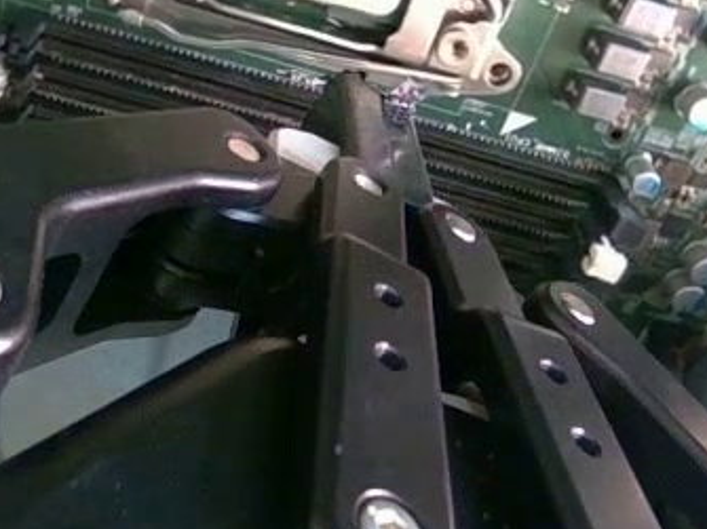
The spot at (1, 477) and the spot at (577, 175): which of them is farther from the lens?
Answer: It would be the spot at (577, 175).
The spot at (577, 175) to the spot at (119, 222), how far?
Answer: My estimate is 13.1 cm.
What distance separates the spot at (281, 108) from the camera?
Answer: It's about 18.6 cm away.
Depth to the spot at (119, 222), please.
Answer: Maybe 9.4 cm.
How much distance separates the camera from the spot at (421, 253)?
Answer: About 12.0 cm from the camera.
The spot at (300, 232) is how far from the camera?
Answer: Close to 11.3 cm.
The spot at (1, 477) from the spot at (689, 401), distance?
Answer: It comes to 8.6 cm.
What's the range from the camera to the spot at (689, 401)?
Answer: I'd estimate 11.3 cm.
